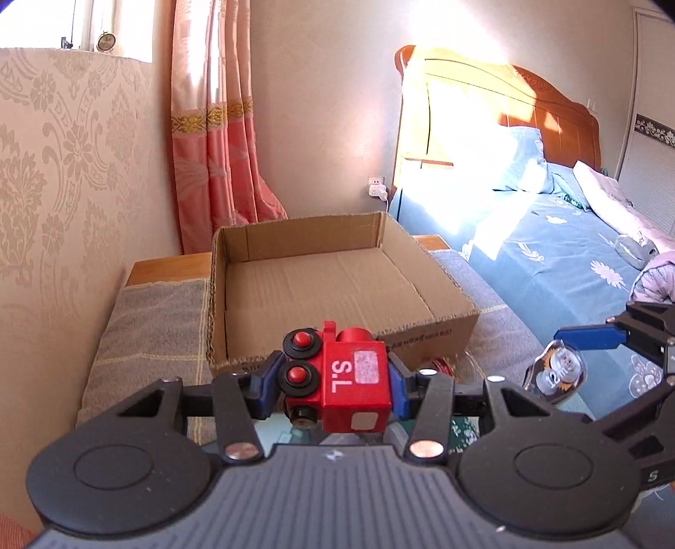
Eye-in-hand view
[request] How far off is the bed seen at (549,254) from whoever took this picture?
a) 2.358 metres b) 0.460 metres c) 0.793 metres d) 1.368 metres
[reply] c) 0.793 metres
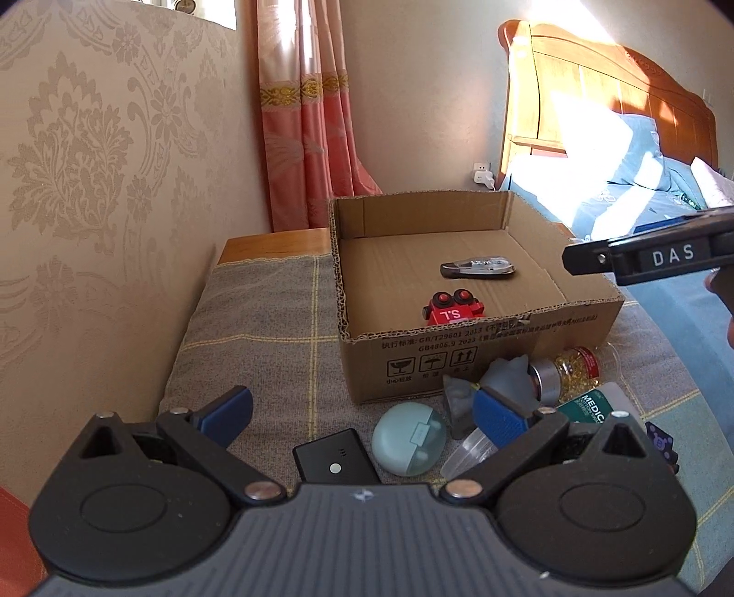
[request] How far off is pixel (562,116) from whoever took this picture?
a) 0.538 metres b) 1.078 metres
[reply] b) 1.078 metres
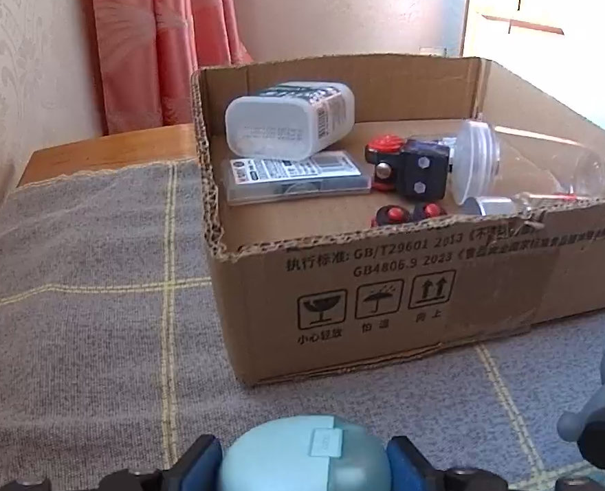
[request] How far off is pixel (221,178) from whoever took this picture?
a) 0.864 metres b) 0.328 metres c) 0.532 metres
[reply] b) 0.328 metres
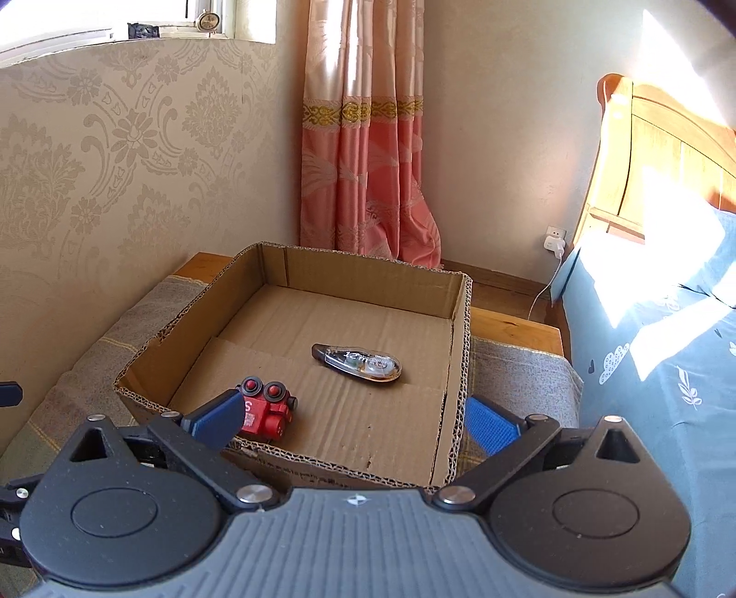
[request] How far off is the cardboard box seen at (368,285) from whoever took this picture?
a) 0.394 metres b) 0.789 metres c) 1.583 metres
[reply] a) 0.394 metres
